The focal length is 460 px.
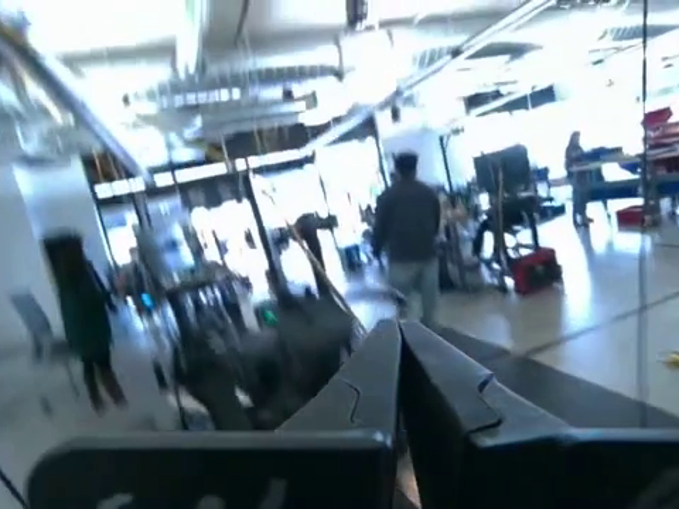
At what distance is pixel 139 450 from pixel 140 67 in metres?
4.587

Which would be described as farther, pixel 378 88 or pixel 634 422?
pixel 378 88

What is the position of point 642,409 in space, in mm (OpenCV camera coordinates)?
(1552, 792, 2262)

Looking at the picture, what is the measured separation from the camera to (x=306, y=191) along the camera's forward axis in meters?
5.085

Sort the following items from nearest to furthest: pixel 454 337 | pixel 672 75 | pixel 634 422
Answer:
pixel 634 422 → pixel 454 337 → pixel 672 75

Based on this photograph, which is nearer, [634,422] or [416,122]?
[634,422]

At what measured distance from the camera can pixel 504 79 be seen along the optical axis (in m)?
5.108

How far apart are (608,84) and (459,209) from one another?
80.70 inches

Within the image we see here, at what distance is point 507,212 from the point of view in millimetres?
4608

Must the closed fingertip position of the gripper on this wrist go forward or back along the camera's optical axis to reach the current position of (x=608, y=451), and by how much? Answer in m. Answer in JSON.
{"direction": "back", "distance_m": 0.074}

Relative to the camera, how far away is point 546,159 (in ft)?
16.350

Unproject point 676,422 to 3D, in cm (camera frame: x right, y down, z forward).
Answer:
(161.5, 80.2, 210.7)

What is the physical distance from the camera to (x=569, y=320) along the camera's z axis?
359.0 cm

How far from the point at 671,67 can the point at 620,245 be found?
6.220ft

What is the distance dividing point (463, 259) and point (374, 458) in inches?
208.77

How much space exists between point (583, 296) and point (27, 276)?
5374 millimetres

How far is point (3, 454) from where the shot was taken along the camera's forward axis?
3.252 meters

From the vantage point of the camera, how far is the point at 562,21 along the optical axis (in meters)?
4.610

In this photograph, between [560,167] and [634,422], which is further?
[560,167]

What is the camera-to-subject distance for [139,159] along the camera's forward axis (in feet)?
14.700

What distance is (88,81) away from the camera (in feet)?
13.134

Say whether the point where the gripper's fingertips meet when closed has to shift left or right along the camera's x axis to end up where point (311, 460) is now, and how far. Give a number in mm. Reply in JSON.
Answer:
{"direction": "left", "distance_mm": 17}

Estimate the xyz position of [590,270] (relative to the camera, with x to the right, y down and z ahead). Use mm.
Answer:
(2643, 171, 4704)

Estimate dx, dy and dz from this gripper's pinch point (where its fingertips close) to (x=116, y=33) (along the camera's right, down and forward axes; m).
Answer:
(-1.731, -1.728, 3.488)

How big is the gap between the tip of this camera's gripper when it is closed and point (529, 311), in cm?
427.1

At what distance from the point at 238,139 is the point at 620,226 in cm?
427.5

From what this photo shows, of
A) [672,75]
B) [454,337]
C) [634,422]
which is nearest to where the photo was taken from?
[634,422]
